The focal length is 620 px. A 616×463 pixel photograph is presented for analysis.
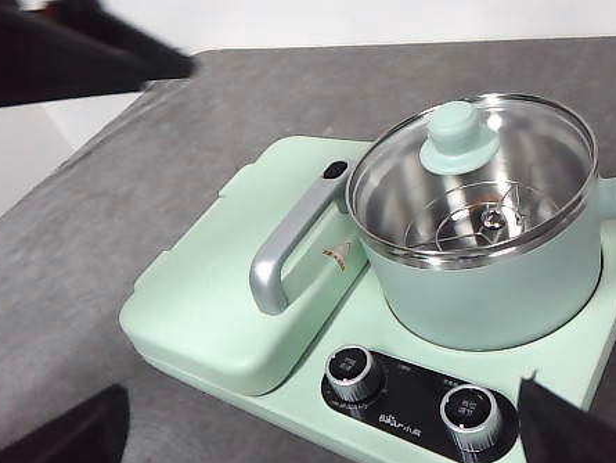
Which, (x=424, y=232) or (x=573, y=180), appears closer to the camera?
(x=573, y=180)

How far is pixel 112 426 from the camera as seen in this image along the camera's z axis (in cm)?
11.4

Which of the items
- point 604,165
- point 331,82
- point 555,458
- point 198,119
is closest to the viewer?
point 555,458

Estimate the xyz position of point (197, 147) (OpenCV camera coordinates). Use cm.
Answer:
(-15.2, -11.5, 86.6)

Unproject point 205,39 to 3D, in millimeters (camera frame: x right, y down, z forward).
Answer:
(-177, -332, 1100)

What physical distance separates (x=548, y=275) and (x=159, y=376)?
361 mm

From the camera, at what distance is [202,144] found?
86.8 centimetres

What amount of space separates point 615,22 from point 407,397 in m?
0.53

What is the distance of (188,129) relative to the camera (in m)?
0.92

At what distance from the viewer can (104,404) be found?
0.364 feet

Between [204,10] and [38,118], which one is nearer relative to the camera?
[204,10]

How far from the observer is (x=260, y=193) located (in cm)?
56.6

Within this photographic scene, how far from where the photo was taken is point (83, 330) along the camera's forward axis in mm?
659

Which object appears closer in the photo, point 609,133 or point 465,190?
point 465,190

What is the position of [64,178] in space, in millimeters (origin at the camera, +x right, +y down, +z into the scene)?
(-361, -79, 942)

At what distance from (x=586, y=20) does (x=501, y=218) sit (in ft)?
1.52

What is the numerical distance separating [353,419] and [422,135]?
197mm

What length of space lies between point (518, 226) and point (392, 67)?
0.52 metres

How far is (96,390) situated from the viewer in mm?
586

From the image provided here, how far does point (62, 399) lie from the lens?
0.59 metres

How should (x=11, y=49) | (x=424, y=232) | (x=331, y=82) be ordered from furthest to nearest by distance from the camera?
(x=331, y=82)
(x=424, y=232)
(x=11, y=49)

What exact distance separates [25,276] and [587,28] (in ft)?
2.39

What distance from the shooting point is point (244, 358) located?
43.1 cm
